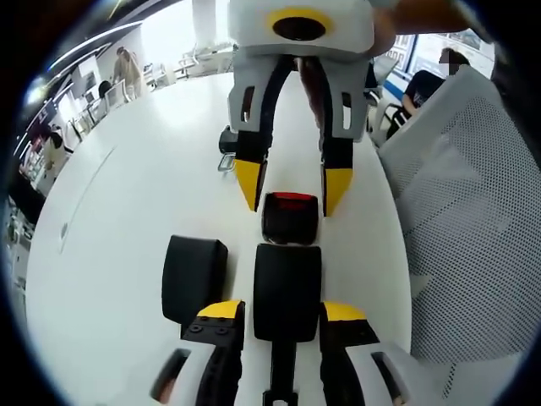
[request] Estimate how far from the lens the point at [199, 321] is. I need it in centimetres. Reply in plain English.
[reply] It's 6.7cm away.
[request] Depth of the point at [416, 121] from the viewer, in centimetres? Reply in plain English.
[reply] I'd say 16.7cm.
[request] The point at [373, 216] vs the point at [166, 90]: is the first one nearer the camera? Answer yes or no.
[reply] yes
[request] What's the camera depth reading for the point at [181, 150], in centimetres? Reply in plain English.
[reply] That's 22.9cm.
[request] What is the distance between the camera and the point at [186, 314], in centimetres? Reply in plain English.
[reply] The point at [186, 314] sits about 10.3cm away.
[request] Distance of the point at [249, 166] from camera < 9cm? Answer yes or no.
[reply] no
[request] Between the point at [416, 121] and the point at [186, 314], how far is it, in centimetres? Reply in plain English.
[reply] 33.2cm or so.
